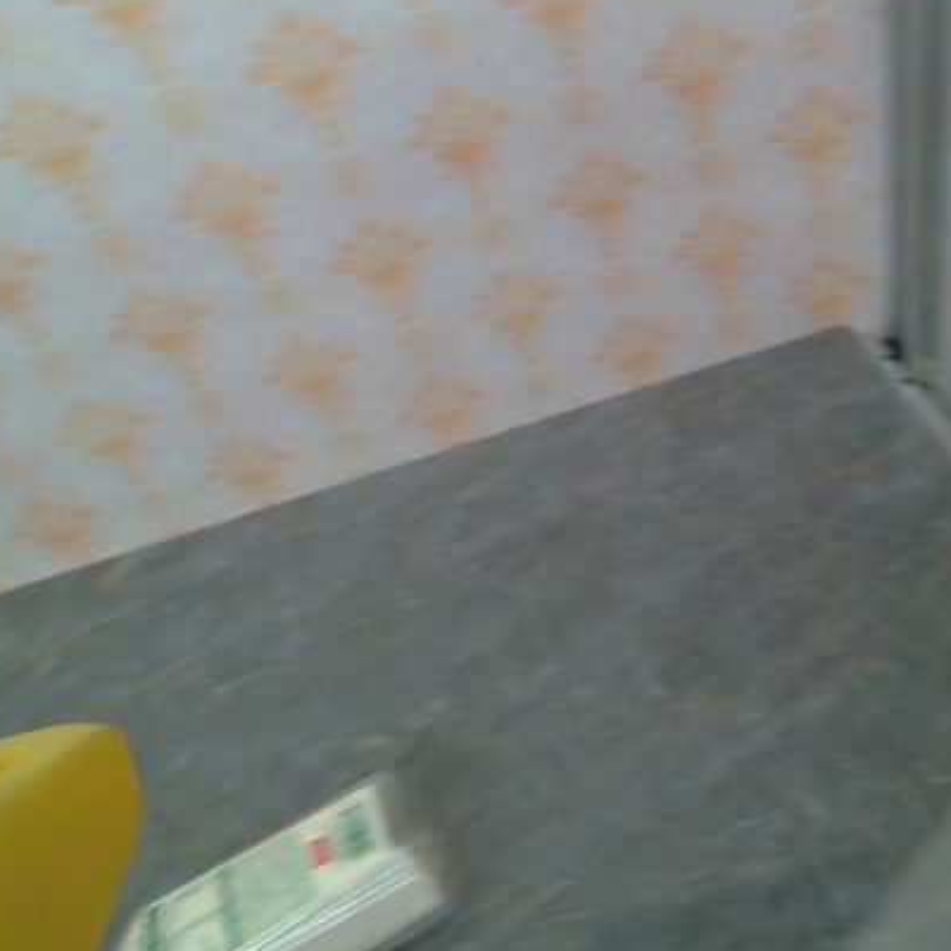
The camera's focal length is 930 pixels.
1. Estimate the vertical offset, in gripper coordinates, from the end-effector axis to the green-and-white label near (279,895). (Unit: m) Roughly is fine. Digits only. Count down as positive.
0.27
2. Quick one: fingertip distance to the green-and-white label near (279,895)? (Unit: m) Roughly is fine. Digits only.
0.36
